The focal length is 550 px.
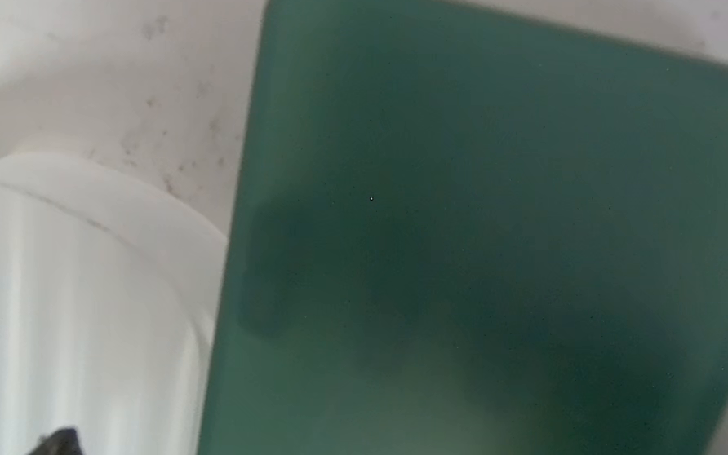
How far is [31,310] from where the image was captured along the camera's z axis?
0.408 ft

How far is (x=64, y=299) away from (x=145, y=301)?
0.022m

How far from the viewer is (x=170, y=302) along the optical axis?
112mm

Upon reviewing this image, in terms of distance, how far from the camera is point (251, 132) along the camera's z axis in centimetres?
8.0

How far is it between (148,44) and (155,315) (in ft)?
0.168

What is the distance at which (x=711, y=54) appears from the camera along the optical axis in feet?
0.262

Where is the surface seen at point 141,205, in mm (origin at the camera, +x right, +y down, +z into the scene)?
(-46, -5, 112)

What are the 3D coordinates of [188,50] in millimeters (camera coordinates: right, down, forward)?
(-34, -32, 100)

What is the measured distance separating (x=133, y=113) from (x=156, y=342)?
0.145ft

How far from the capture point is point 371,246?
7.8cm

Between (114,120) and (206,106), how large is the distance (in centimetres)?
2.2

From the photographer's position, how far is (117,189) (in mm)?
112

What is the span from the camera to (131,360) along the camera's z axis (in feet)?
0.389

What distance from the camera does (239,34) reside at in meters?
0.097

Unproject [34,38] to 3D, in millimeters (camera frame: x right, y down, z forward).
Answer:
(-70, -37, 109)

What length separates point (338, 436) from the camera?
89mm
